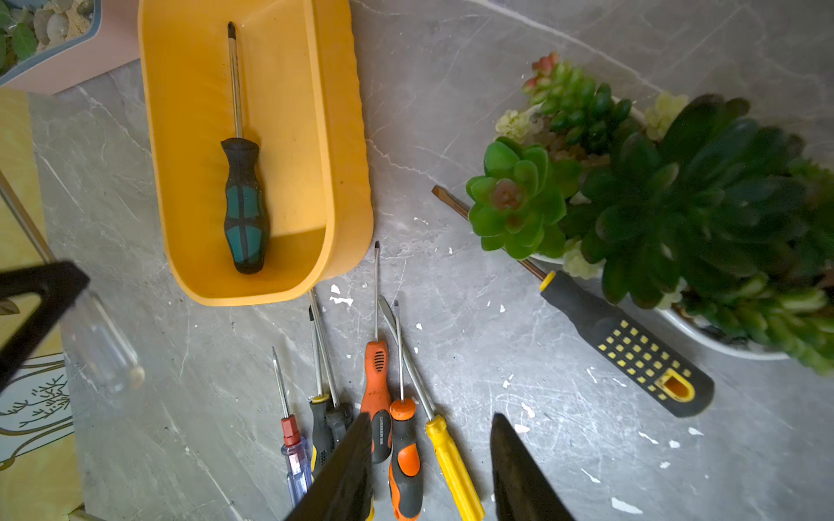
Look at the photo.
With zero at the image's left edge, would a horizontal ruler reading at the green-handled screwdriver @ (x=247, y=223) exceed one at the orange-and-black screwdriver @ (x=404, y=471)?

no

Which direction, left or right as seen in the image, should the green-handled screwdriver @ (x=247, y=223) be nudged to get it farther from the orange-and-black screwdriver @ (x=404, y=471)?

left

